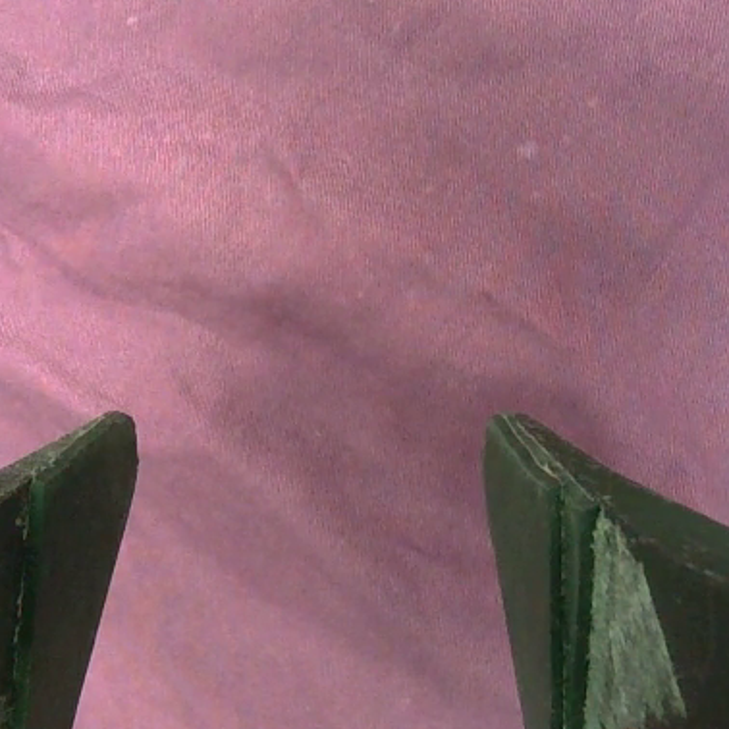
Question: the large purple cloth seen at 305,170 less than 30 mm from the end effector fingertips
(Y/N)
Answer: N

